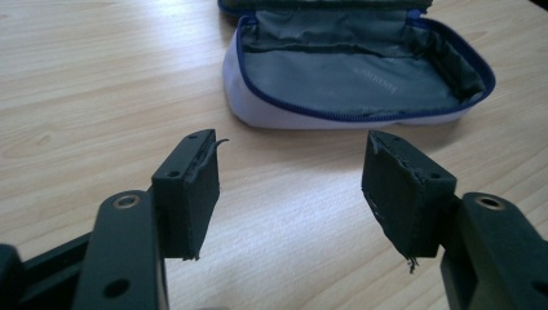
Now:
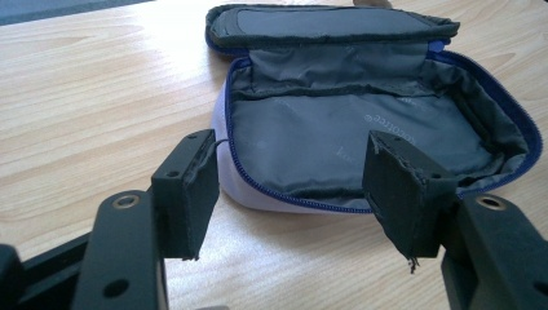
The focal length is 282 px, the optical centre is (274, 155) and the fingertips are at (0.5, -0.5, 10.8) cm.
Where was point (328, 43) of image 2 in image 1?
[322, 7]
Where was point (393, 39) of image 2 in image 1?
[377, 6]
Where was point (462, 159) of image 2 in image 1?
[434, 102]
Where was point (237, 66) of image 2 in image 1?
[244, 23]
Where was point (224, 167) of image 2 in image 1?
[234, 91]
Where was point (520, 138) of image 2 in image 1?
[480, 82]
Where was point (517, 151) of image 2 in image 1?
[476, 91]
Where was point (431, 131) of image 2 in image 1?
[409, 81]
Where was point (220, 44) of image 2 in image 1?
[231, 5]
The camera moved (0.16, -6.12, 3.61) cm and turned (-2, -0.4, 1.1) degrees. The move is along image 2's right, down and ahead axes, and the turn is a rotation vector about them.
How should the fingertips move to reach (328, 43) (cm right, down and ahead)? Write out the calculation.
Match in image 1: (322, 7)
Lens distortion: small
Without the rotation = (322, 7) rotated by (2, 0.4, -1.1) degrees = (322, -7)
Shift in y = -7 − 43 = -50 px
Pixels from centre = -7 − 155 = -162 px
Depth = (focal length × move down − pixels from centre × move ahead) / shift = (282 × (-6.12) − (-162) × 3.61) / (-50) = (-1725.84 − (-584.82)) / (-50) = -1141.02 / (-50) = 22.8 cm
Right of the camera = (x − centre x) × depth / focal length = (328 − 274) × 22.8 / 282 = 4.4 cm
Down from the camera = (y − centre y) × depth / focal length = (43 − 155) × 22.8 / 282 = -9.1 cm
From the fingertips = (right, down, depth) − fingertips = (4.4, -9.1, 22.8) − (0.5, -0.5, 10.8) = (3.9, -8.6, 12.0) cm
Would the fingertips close on that exact spot? no
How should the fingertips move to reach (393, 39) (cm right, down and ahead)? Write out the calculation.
Match in image 1: (377, 6)
Lens distortion: small
Without the rotation = (377, 6) rotated by (2, 0.4, -1.1) degrees = (378, -9)
Shift in y = -9 − 39 = -48 px
Pixels from centre = -9 − 155 = -164 px
Depth = (focal length × move down − pixels from centre × move ahead) / shift = (282 × (-6.12) − (-164) × 3.61) / (-48) = (-1725.84 − (-592.04)) / (-48) = -1133.8 / (-48) = 23.6 cm
Right of the camera ≈ 10.1 cm
Down from the camera ≈ -9.8 cm
From the fingertips = (right, down, depth) − fingertips = (10.1, -9.8, 23.6) − (0.5, -0.5, 10.8) = (9.6, -9.3, 12.8) cm
Would the fingertips close on that exact spot? no
